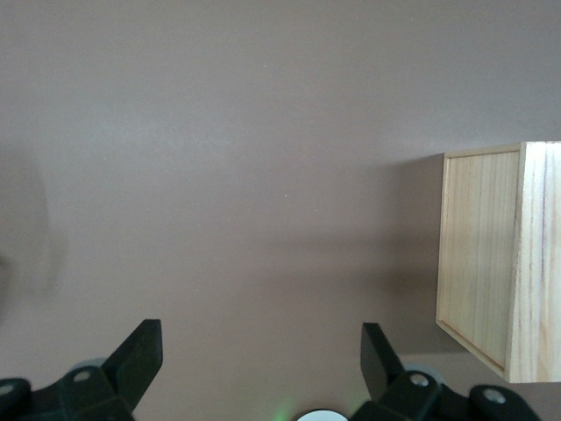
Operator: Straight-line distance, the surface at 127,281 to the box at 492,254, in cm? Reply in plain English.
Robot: It's about 64.4 cm.
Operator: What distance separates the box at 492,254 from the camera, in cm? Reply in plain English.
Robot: That's 52.4 cm.
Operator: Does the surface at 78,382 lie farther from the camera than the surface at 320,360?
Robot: no
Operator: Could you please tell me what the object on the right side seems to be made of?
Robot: Light-coloured wood
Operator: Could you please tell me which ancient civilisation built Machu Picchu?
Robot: Machu Picchu was built by the Inca civilisation.
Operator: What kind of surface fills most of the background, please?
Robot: A plain, smooth greyish surface
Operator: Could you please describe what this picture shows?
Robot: Two black gripper fingers reach in from the bottom edge over a plain greyish surface, with a pale, box-like object at the right casting a shadow.
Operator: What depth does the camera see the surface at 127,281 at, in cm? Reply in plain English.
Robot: Roughly 65.5 cm.
